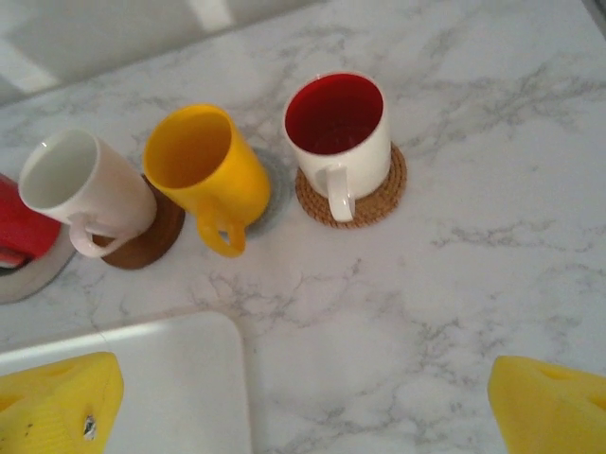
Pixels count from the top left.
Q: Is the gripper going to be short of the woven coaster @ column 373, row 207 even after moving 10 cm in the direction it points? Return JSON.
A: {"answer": true}
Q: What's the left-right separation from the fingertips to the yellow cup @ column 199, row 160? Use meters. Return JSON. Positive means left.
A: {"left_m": 0.098}
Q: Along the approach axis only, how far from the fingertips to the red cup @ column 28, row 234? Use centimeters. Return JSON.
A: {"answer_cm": 28.4}
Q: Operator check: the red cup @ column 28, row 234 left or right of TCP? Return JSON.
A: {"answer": "left"}
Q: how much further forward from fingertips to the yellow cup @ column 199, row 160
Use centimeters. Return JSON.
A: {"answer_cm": 26.5}
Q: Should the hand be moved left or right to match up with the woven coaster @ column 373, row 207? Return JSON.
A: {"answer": "right"}
